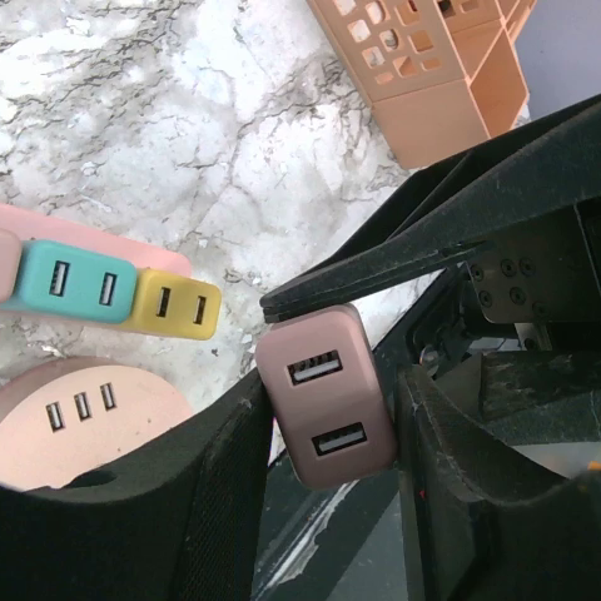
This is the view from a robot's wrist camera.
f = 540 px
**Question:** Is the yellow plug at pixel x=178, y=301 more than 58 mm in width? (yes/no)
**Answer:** No

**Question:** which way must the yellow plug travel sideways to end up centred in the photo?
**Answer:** right

